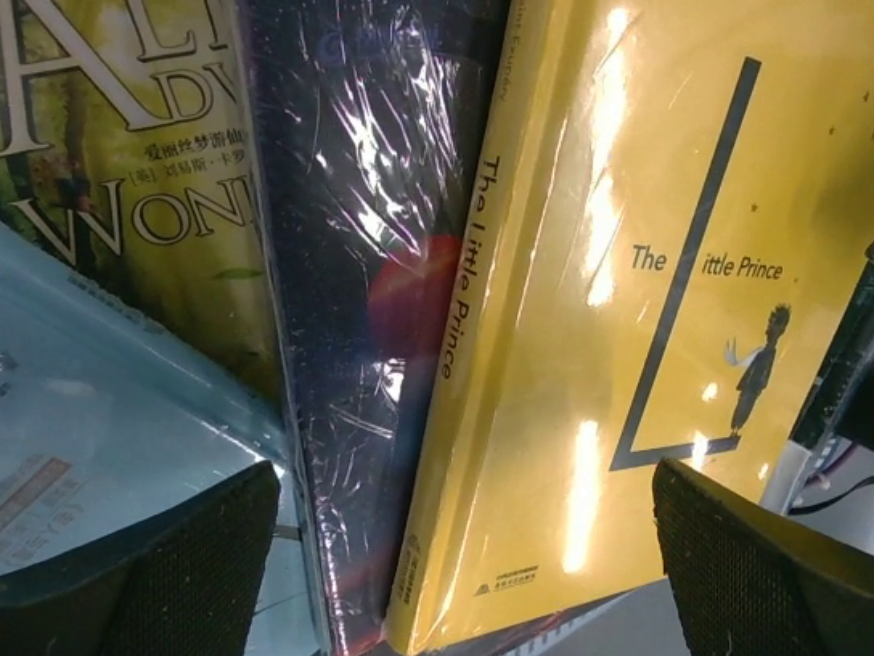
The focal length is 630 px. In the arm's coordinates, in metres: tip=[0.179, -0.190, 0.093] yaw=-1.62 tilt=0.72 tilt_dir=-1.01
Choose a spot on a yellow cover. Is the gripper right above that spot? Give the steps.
Yellow cover: pixel (694, 161)
Going straight down, the gripper lands at: (455, 464)
Error right in the image ≈ 0.060 m
Error up in the image ≈ 0.065 m
Image right, in the arm's axes = (cos(yaw), sin(yaw)) = (cos(-1.62), sin(-1.62)) = (-0.049, -0.999)
Image up, in the arm's axes = (-sin(yaw), cos(yaw)) = (0.999, -0.049)
Move = error right × image right + error up × image up = 0.060 × (-0.049, -0.999) + 0.065 × (0.999, -0.049) = (0.062, -0.063) m
Goal = tip + move = (0.179, -0.190) + (0.062, -0.063) = (0.241, -0.253) m
Length of the move = √(0.062² + (-0.063)²) = 0.088 m
Lined up (within 0.02 m)? 0.088 ≥ 0.02, so no
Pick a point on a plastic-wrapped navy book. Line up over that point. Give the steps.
Plastic-wrapped navy book: pixel (370, 89)
Going straight down, the gripper lands at: (455, 464)
Error right in the image ≈ -0.009 m
Error up in the image ≈ 0.082 m
Image right, in the arm's axes = (cos(yaw), sin(yaw)) = (cos(-1.62), sin(-1.62)) = (-0.049, -0.999)
Image up, in the arm's axes = (-sin(yaw), cos(yaw)) = (0.999, -0.049)
Move = error right × image right + error up × image up = -0.009 × (-0.049, -0.999) + 0.082 × (0.999, -0.049) = (0.082, 0.005) m
Goal = tip + move = (0.179, -0.190) + (0.082, 0.005) = (0.261, -0.185) m
Length of the move = √(0.082² + 0.005²) = 0.082 m
Already lined up (within 0.02 m)? 0.082 ≥ 0.02, so no
